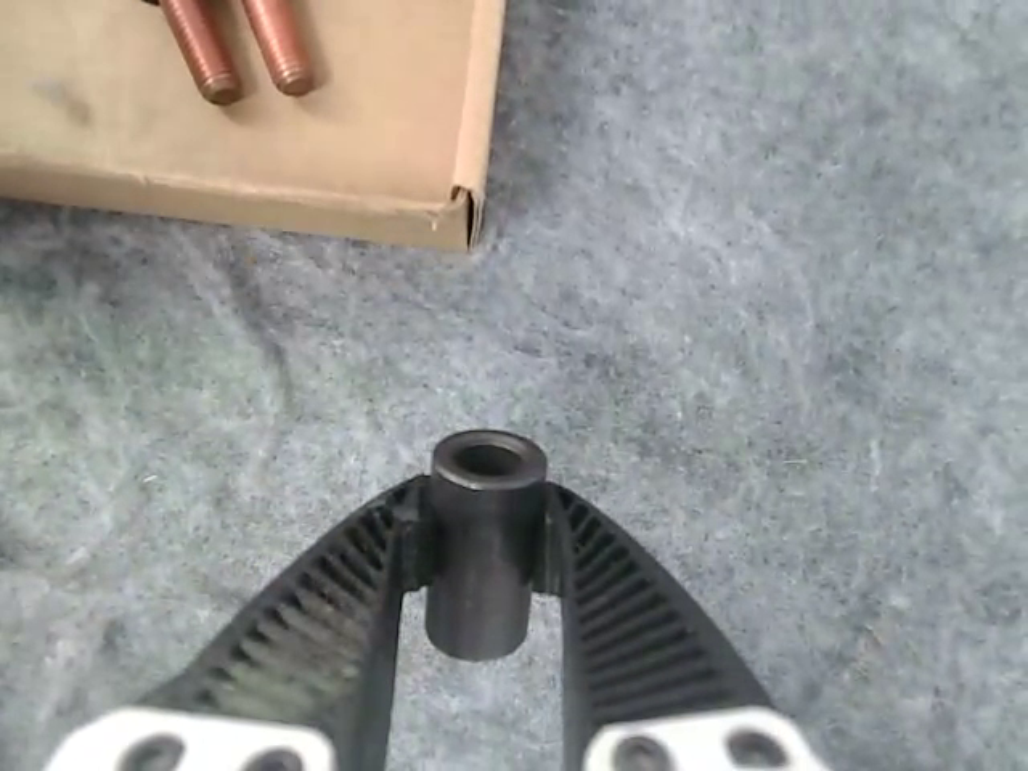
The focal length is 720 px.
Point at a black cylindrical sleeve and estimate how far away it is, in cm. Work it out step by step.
Pixel: (484, 562)
Endpoints: (478, 661), (488, 431)
Size in the image = sqrt((488 - 478)^2 + (661 - 431)^2) = 230 px
Real size ≈ 4.0 cm
Distance from the camera = focal length * real size / size in the image = 720 * 4.0 / 230 = 12.5 cm
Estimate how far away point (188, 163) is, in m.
0.17
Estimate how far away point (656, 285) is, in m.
0.18
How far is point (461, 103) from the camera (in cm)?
17.8
